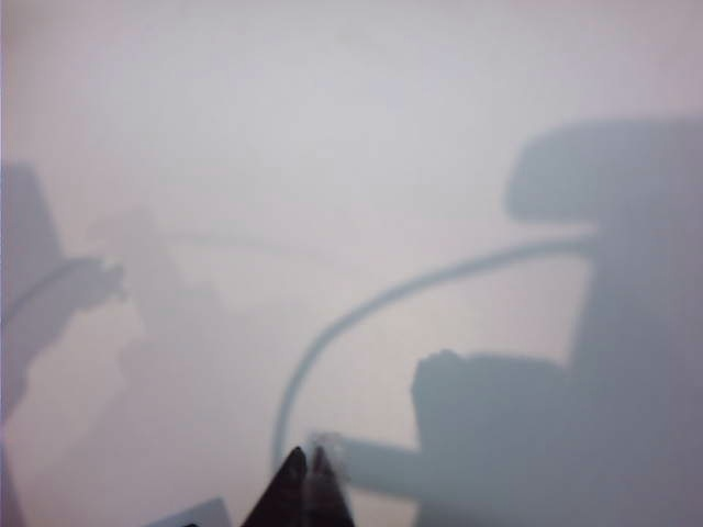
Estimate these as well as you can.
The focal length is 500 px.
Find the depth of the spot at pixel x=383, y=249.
0.166 m
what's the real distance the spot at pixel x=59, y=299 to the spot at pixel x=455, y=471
0.173 m
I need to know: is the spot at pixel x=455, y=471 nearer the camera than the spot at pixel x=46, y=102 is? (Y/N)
Y
